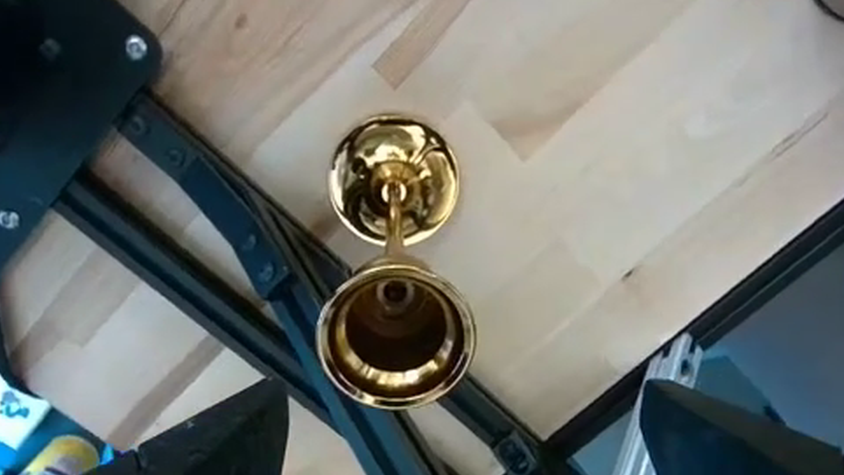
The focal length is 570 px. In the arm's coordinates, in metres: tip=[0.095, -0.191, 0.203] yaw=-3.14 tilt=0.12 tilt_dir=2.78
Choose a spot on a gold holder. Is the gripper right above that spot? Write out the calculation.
Gold holder: pixel (394, 332)
Going straight down, the gripper lands at: (451, 372)
Offset right in the picture ≈ -0.012 m
Offset up in the picture ≈ 0.007 m
Picture right, in the arm's axes = (cos(yaw), sin(yaw)) = (cos(-3.14), sin(-3.14)) = (-1.000, -0.002)
Picture up, in the arm's axes = (-sin(yaw), cos(yaw)) = (0.002, -1.000)
Move = offset right * picture right + offset up * picture up = -0.012 * (-1.000, -0.002) + 0.007 * (0.002, -1.000) = (0.012, -0.007) m
New position = tip + move = (0.095, -0.191) + (0.012, -0.007) = (0.107, -0.198) m
Length of the move = sqrt(0.012^2 + (-0.007)^2) = 0.014 m
Lined up (within 0.02 m)? 0.014 < 0.02, so yes
